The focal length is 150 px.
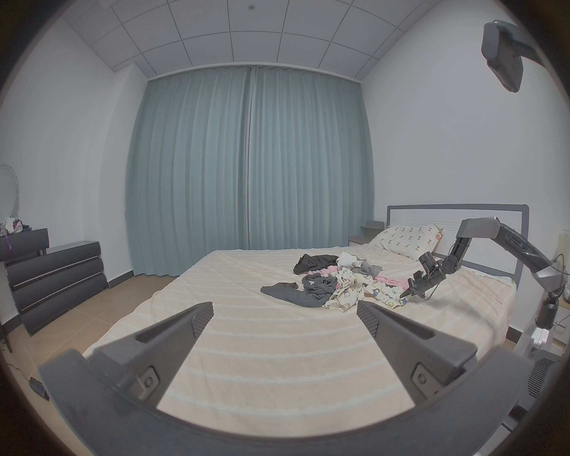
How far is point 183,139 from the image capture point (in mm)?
1506

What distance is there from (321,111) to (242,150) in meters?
1.177

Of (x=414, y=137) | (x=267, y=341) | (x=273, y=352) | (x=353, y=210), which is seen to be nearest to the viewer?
(x=273, y=352)

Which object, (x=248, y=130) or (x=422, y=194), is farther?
(x=248, y=130)

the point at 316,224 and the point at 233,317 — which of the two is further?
the point at 316,224

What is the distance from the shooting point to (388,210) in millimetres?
1645

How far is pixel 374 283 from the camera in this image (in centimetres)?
62.2

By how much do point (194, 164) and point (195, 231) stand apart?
2.553ft

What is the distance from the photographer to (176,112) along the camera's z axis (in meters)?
1.443

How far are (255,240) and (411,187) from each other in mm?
1809

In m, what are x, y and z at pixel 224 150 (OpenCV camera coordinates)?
(-0.680, -0.886, 1.601)

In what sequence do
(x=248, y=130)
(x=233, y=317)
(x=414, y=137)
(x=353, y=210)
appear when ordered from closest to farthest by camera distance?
1. (x=233, y=317)
2. (x=414, y=137)
3. (x=248, y=130)
4. (x=353, y=210)

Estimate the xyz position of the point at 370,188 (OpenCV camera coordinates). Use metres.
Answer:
(1.194, -0.538, 1.918)

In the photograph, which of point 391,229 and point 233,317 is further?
point 391,229

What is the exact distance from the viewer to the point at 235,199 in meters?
1.675

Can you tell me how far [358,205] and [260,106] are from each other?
1.811 m

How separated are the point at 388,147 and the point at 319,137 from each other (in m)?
0.881

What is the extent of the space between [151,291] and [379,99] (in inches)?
143.12

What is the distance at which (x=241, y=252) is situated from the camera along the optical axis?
4.585ft

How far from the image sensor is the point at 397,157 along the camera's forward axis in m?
1.438

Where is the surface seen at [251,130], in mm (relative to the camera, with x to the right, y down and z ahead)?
(-379, -1140, 1611)

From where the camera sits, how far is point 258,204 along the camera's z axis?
1716 millimetres

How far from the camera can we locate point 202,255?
1.682 metres
